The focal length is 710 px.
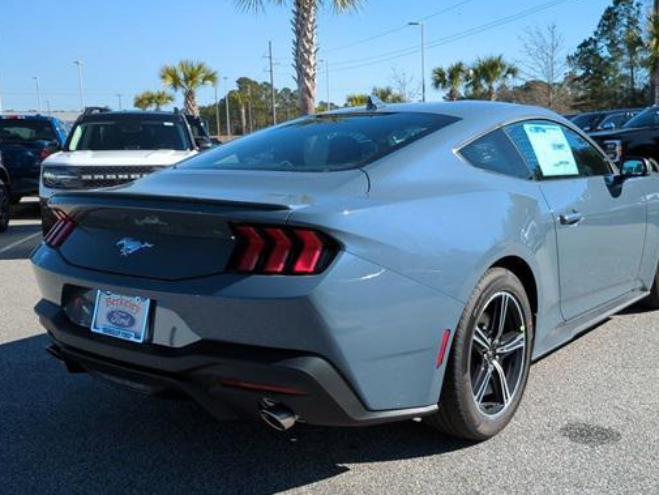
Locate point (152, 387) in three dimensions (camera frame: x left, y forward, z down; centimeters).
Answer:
(68, 274, 54)

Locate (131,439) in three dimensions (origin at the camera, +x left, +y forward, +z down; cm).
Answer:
(93, 335, 90)

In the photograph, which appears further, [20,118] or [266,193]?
[20,118]

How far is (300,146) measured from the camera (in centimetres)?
359

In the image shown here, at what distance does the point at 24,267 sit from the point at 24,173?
5.53 metres

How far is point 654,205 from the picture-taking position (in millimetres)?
4891

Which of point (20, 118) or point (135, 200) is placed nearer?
point (135, 200)

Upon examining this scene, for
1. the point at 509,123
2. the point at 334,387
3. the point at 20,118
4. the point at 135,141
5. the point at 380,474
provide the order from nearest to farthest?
1. the point at 334,387
2. the point at 380,474
3. the point at 509,123
4. the point at 135,141
5. the point at 20,118

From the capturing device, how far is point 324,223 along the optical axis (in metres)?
2.47

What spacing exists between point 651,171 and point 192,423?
11.8ft

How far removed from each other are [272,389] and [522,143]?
2.04 meters

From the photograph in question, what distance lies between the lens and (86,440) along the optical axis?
3.34 meters

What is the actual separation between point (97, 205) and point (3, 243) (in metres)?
7.94

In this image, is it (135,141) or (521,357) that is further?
(135,141)

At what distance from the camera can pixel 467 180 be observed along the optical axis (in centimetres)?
318

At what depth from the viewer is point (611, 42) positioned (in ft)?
230

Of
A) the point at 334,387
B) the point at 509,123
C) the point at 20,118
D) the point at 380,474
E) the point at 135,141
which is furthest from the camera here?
the point at 20,118

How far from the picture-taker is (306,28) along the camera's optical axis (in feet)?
51.8

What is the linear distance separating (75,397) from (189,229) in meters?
1.72

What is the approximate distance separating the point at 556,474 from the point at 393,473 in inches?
26.7

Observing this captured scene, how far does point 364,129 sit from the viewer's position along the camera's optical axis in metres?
3.57

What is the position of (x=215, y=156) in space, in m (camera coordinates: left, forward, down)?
(0.60, 3.77, -0.48)

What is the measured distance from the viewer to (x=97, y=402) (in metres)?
3.81
